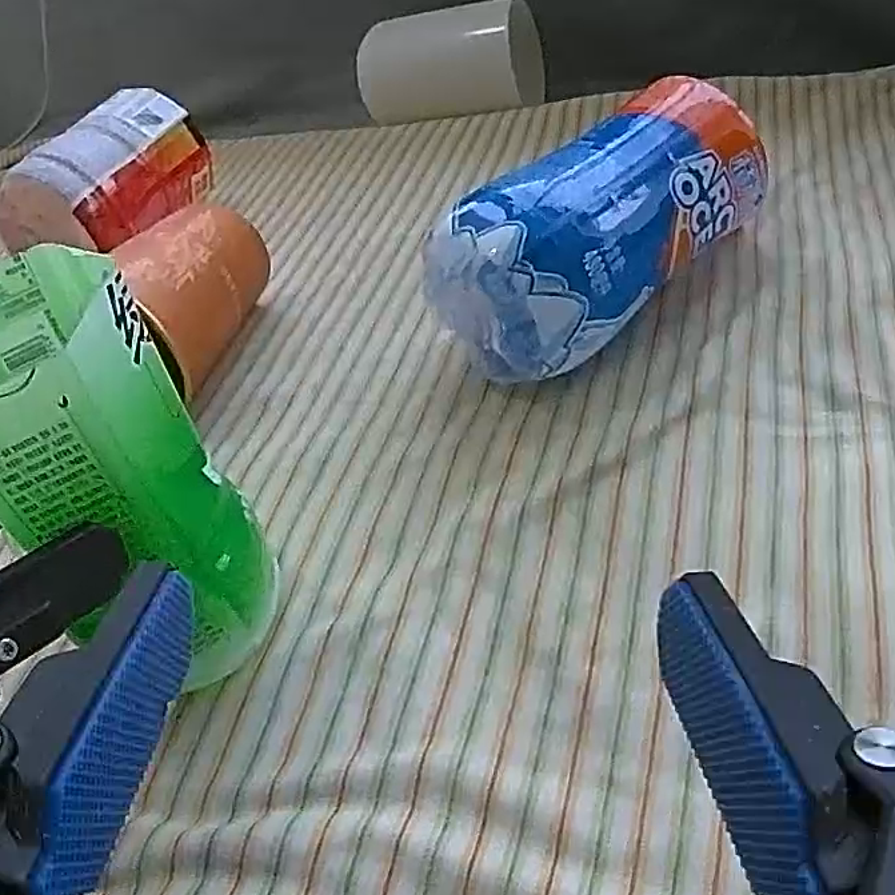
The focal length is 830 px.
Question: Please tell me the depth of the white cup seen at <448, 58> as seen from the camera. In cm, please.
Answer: 43.0 cm, roughly.

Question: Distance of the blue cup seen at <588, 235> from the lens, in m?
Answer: About 0.241 m.

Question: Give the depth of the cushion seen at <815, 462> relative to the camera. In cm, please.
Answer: 21.8 cm, roughly.

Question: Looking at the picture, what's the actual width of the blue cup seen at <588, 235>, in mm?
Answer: Maybe 57 mm.

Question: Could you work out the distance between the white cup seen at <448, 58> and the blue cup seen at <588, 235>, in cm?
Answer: 23.2 cm

